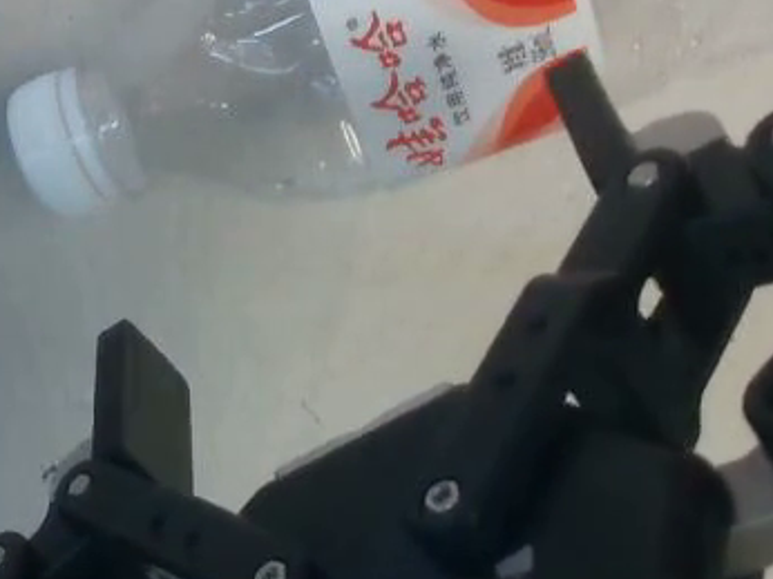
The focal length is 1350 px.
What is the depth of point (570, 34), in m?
0.260
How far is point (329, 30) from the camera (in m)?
0.262
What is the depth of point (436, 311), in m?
0.376
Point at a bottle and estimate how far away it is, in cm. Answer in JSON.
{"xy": [358, 30], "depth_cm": 26.2}
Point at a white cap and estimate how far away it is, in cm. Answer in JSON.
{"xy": [52, 133], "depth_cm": 29.3}
